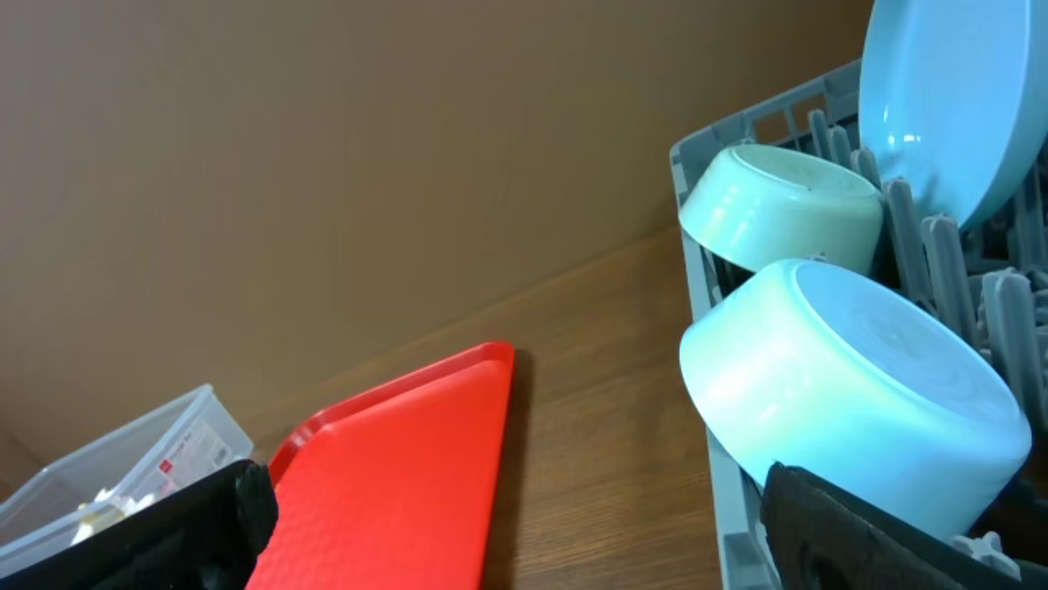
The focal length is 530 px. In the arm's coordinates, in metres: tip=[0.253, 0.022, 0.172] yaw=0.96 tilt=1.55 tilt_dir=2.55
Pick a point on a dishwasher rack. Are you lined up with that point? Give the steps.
Dishwasher rack: at (991, 310)
Spot straight below the gripper: below the picture
Offset right in the picture ≈ 0.150 m
Offset up in the picture ≈ 0.111 m
Picture right, in the arm's axes = (cos(yaw), sin(yaw)) = (cos(0.96), sin(0.96)) = (0.574, 0.819)
Picture up, in the arm's axes = (-sin(yaw), cos(yaw)) = (-0.819, 0.574)
Move = offset right × picture right + offset up × picture up = 0.150 × (0.574, 0.819) + 0.111 × (-0.819, 0.574) = (-0.005, 0.187) m
New position = tip + move = (0.253, 0.022) + (-0.005, 0.187) = (0.248, 0.209) m
Distance to move = √((-0.005)² + 0.187²) = 0.187 m
Lined up (within 0.02 m)? 0.187 ≥ 0.02, so no
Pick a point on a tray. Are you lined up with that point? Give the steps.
Tray: at (383, 469)
Spot straight below the gripper: below the picture
Offset right in the picture ≈ -0.238 m
Offset up in the picture ≈ 0.285 m
Picture right, in the arm's axes = (cos(yaw), sin(yaw)) = (cos(0.96), sin(0.96)) = (0.574, 0.819)
Picture up, in the arm's axes = (-sin(yaw), cos(yaw)) = (-0.819, 0.574)
Move = offset right × picture right + offset up × picture up = -0.238 × (0.574, 0.819) + 0.285 × (-0.819, 0.574) = (-0.370, -0.031) m
New position = tip + move = (0.253, 0.022) + (-0.370, -0.031) = (-0.117, -0.009) m
Distance to move = √((-0.370)² + (-0.031)²) = 0.371 m
Lined up (within 0.02 m)? 0.371 ≥ 0.02, so no
